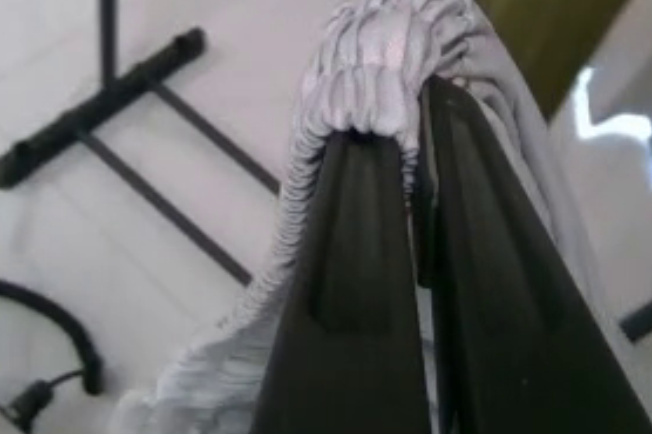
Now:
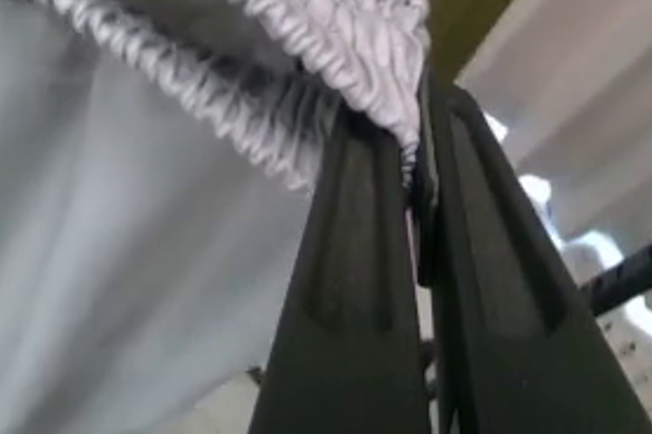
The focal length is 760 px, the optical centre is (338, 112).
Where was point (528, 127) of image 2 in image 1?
[616, 61]
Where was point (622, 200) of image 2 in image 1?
out of view
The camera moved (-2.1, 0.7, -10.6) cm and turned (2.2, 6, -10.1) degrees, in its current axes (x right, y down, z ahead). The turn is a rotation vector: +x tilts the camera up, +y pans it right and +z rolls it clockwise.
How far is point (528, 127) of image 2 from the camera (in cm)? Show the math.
Match in image 1: (616, 61)
Lens distortion: small
Without the rotation = (616, 61) rotated by (-2.2, -6, 10.1) degrees = (531, 132)
Parallax in y = 132 - 127 = 5 px, too small to triangulate
Depth by eye ≈ 147.6 cm
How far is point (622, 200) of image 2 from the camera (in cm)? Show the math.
Match in image 1: out of view, so can't triangulate
Depth by eye ≈ 139.4 cm
